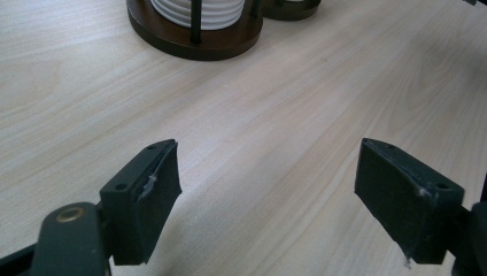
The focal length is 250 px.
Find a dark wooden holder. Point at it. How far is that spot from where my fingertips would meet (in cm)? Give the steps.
Where the fingertips would meet: pixel (265, 154), depth ≈ 11.4 cm
Dark wooden holder: pixel (221, 44), depth ≈ 18.1 cm
Ahead = object depth - fingertip depth = 18.1 - 11.4 = 6.7 cm
Right of the fingertips ≈ -2.6 cm
Down from the fingertips ≈ -7.6 cm
Distance = √(ahead² + right² + down²) = √(6.7² + (-2.6)² + (-7.6)²) = 10.5 cm
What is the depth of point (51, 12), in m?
0.174
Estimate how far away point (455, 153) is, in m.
0.194
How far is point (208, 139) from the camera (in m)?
0.148
